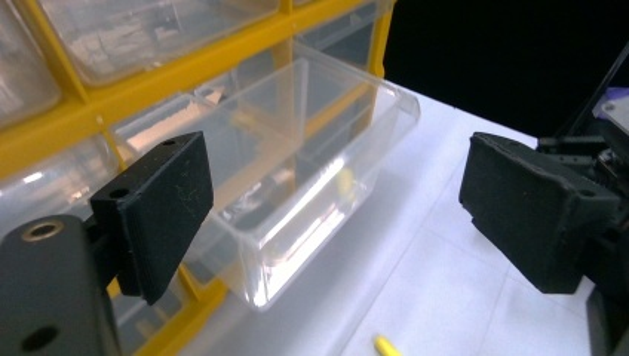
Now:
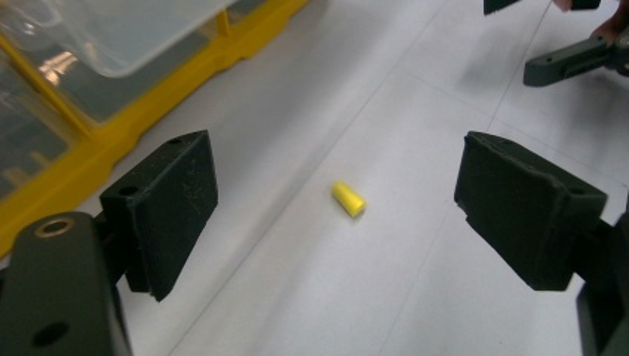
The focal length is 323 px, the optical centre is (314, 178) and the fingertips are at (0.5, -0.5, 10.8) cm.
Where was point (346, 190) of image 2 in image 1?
[387, 345]
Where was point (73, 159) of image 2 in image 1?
[184, 315]
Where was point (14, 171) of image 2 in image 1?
[143, 323]
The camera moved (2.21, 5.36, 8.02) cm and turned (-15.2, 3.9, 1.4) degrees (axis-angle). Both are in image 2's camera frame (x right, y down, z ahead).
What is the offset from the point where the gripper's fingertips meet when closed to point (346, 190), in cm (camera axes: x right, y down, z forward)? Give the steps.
In image 1: (387, 345)
Lens distortion: small
With the camera's turn undone = (387, 345) rotated by (15.2, -3.9, -1.4) degrees = (361, 245)
Shift in y = 245 - 190 = 55 px
Pixels from centre = 245 - 178 = 67 px
Depth = (focal length × move down - pixels from centre × move ahead) / shift = (323 × 5.36 - 67 × 8.02) / 55 = (1731.28 - 537.34) / 55 = 1193.94 / 55 = 21.7 cm
Right of the camera = (x - centre x) × depth / focal length = (346 - 314) × 21.7 / 323 = 2.1 cm
Down from the camera = (y - centre y) × depth / focal length = (190 - 178) × 21.7 / 323 = 0.8 cm
Offset = (right, down, depth) - fingertips = (2.1, 0.8, 21.7) - (0.5, -0.5, 10.8) = (1.6, 1.3, 10.9) cm
Between the fingers? no
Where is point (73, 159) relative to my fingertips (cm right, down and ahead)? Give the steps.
In image 1: (184, 315)
Lens distortion: small
With the camera's turn undone = (184, 315) rotated by (15.2, -3.9, -1.4) degrees = (171, 228)
Shift in x = 171 - 73 = 98 px
Pixels from centre = 171 - 314 = -143 px
Depth = (focal length × move right - pixels from centre × move ahead) / shift = (323 × 2.21 - (-143) × 8.02) / 98 = (713.83 - (-1146.86)) / 98 = 1860.69 / 98 = 19.0 cm
Right of the camera ≈ -14.4 cm
Down from the camera ≈ -1.1 cm
Offset = (right, down, depth) - fingertips = (-14.4, -1.1, 19.0) - (0.5, -0.5, 10.8) = (-14.9, -0.6, 8.2) cm
Between the fingers? no
